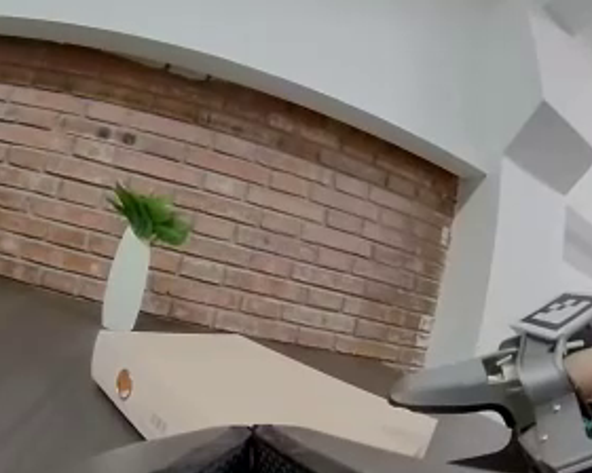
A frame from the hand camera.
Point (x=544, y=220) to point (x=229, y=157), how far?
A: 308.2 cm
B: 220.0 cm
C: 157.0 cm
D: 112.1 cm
D
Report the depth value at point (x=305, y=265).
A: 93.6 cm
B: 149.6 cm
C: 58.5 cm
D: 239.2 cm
A
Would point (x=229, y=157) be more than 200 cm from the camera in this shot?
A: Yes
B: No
B
